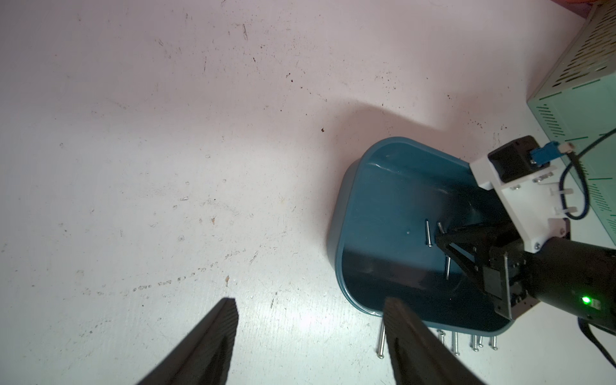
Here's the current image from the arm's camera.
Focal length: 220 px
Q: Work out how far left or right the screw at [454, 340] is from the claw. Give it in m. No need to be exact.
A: Maybe 0.21 m to the right.
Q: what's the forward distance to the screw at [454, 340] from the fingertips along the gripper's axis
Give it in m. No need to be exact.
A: It's 0.12 m.
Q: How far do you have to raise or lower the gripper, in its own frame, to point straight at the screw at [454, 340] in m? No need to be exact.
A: You need 0.23 m down.
